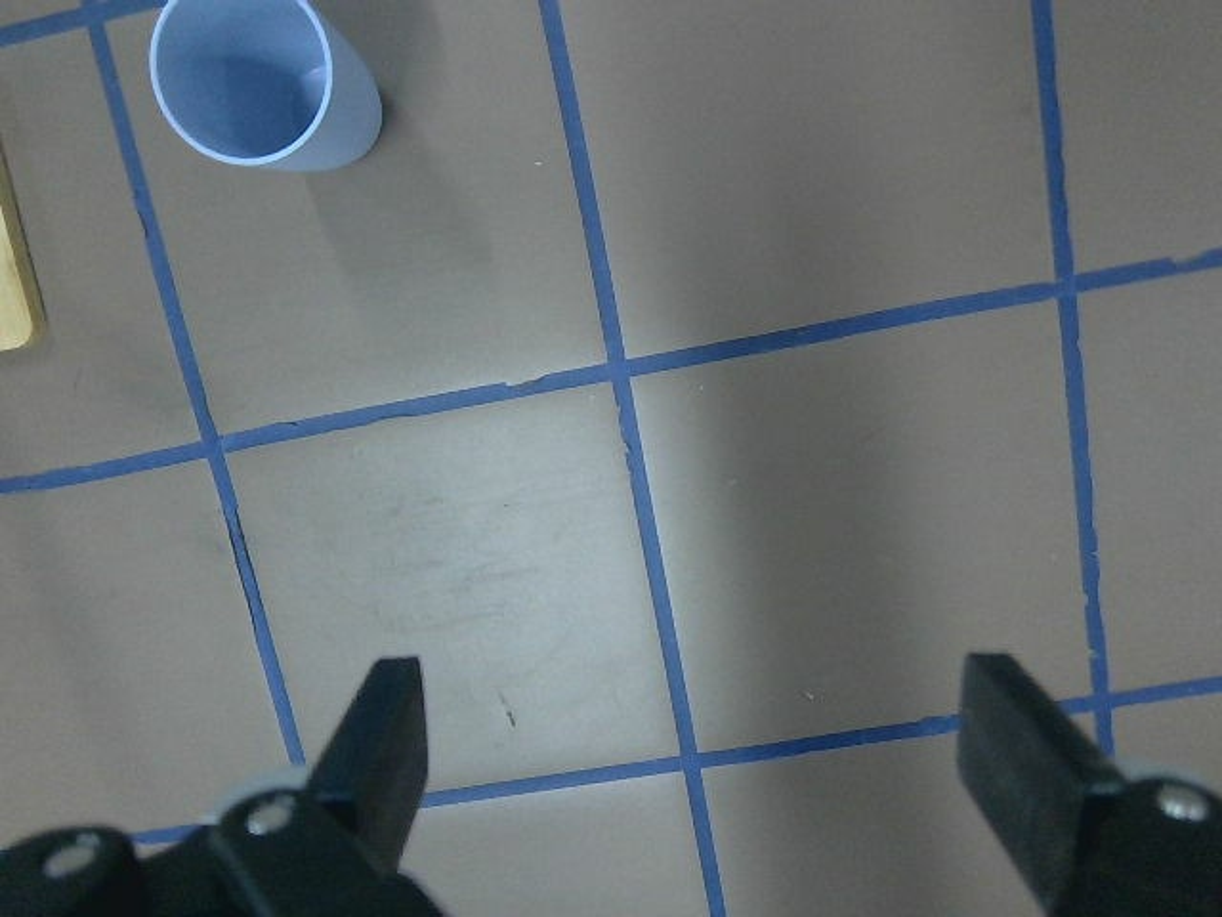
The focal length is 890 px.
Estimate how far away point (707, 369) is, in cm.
49.3
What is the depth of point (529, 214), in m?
0.483
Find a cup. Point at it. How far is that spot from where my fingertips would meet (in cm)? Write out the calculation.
Where the fingertips would meet: pixel (691, 672), depth: about 15.9 cm
Cup: pixel (260, 85), depth: about 45.3 cm
Ahead = object depth - fingertip depth = 45.3 - 15.9 = 29.4 cm
Right of the fingertips: about -19.8 cm
Down from the fingertips: about -22.7 cm
Distance = sqrt(ahead^2 + right^2 + down^2) = sqrt(29.4^2 + (-19.8)^2 + (-22.7)^2) = 42.1 cm
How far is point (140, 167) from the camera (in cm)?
49.1
